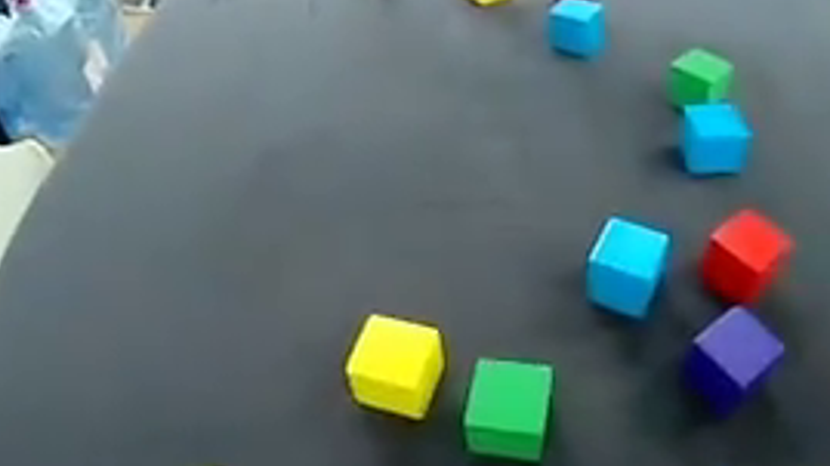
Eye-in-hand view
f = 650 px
Prompt: How wide should I open the fingers to get around the blue cube located at (x=627, y=257) (cm)?
Response: 3.3 cm

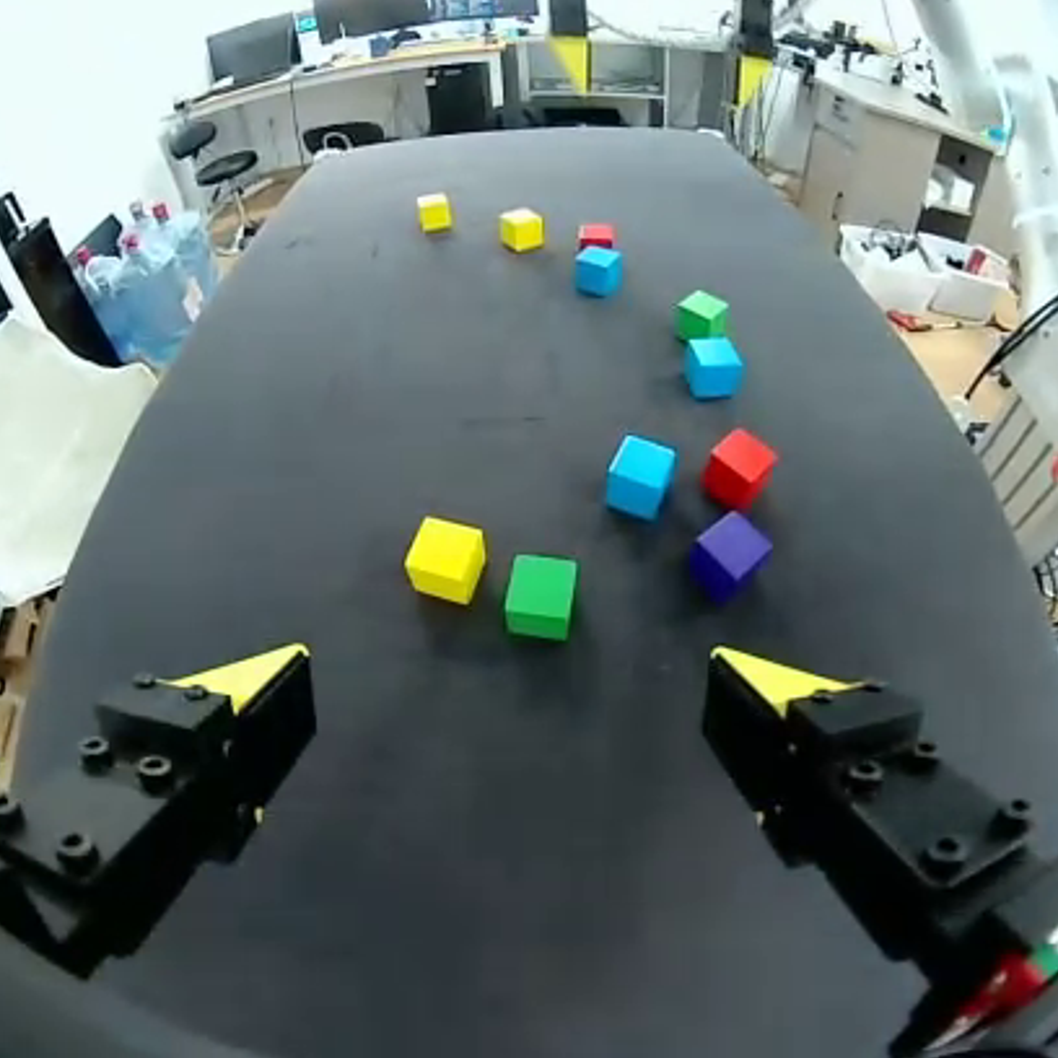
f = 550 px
Prompt: How wide should I open the fingers to get around the yellow cube located at (x=449, y=551) (cm)?
Response: 3.6 cm

